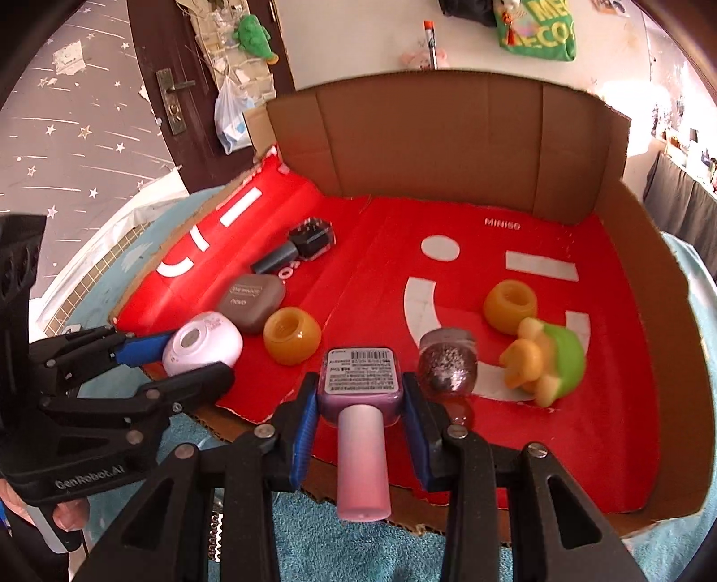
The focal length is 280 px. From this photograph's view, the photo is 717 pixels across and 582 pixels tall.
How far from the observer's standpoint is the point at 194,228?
0.683ft

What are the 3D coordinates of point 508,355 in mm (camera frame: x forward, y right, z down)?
(122, 75, 22)

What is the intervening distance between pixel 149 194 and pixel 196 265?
0.62m

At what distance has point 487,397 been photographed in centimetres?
13.1

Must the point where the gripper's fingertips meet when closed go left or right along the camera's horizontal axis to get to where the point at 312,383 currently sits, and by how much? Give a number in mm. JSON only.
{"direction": "left", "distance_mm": 20}

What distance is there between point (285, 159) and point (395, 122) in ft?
0.47

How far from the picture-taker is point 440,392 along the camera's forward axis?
119 millimetres

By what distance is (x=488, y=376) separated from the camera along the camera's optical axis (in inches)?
5.44

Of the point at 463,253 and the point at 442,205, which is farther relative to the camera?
the point at 442,205

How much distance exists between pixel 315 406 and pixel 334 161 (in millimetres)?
262

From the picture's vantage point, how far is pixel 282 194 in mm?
277

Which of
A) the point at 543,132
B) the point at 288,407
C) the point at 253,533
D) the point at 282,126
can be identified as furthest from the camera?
the point at 282,126

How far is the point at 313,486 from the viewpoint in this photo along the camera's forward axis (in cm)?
8.6

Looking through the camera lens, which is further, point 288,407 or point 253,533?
point 288,407

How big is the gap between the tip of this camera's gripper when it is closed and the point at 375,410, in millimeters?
29

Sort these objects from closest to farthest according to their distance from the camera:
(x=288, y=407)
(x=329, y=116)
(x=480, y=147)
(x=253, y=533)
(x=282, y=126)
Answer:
(x=253, y=533) → (x=288, y=407) → (x=480, y=147) → (x=329, y=116) → (x=282, y=126)

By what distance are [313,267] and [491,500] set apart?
0.676ft

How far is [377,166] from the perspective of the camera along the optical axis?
25.7cm

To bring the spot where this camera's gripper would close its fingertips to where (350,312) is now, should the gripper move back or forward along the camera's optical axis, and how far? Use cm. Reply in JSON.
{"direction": "forward", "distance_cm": 5.5}

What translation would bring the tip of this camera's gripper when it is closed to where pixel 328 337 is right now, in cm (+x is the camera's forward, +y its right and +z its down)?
(4.5, -2.1, -2.0)

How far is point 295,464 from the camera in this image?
7.0 cm

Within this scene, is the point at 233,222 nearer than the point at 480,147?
No

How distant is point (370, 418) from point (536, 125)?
9.94 inches

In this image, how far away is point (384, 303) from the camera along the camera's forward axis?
0.18 metres

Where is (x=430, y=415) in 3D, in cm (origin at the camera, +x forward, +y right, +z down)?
(8.9, 2.5, 3.6)

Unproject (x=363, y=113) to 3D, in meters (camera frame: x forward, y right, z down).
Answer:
(0.214, 0.004, -0.190)

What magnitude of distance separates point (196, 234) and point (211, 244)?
1.9 centimetres
